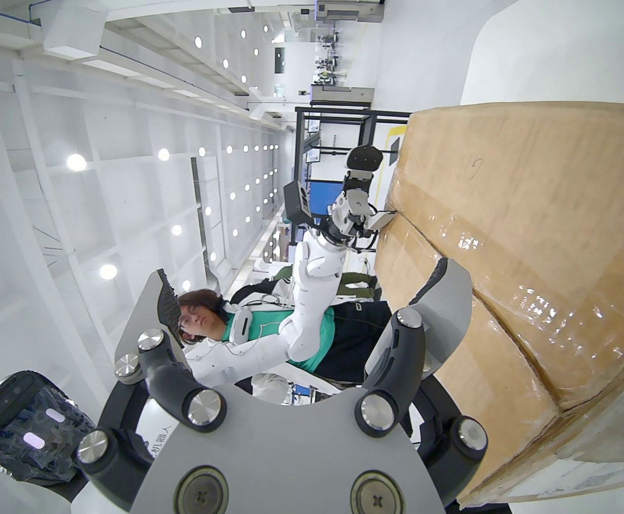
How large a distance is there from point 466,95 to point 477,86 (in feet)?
0.10

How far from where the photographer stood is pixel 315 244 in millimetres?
477

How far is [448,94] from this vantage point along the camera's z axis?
1.60 m

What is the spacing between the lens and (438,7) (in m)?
1.70

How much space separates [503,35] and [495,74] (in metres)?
0.05

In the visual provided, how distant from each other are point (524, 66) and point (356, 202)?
28.9 cm

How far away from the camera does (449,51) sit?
157.7 centimetres

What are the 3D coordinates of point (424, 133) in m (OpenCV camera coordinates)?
(0.136, -0.131, 0.251)

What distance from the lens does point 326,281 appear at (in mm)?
534

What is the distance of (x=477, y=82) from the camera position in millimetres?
370

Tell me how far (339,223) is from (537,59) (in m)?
0.34

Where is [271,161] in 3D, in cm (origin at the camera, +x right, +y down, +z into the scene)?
(-84.9, -240.9, 633.5)

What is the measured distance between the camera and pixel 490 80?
33.8 cm

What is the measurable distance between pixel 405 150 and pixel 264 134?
6.60 metres

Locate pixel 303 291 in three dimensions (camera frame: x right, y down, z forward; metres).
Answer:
(0.003, 0.099, 0.555)

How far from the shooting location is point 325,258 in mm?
477

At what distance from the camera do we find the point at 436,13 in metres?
1.74
